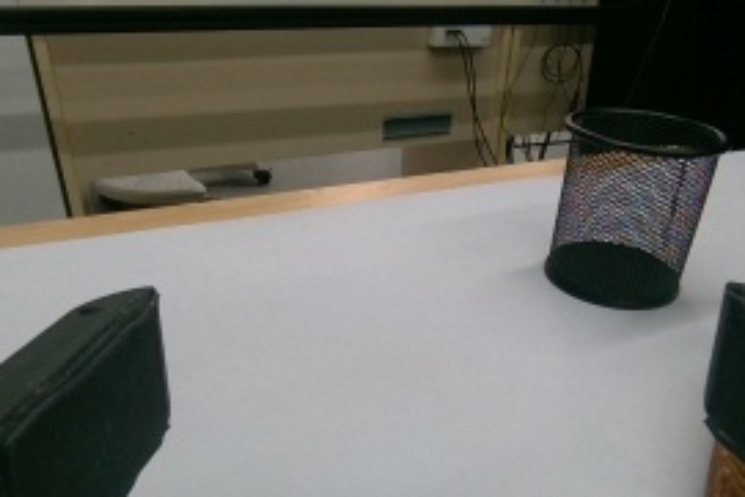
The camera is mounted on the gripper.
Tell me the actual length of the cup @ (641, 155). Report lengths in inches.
4.7 inches
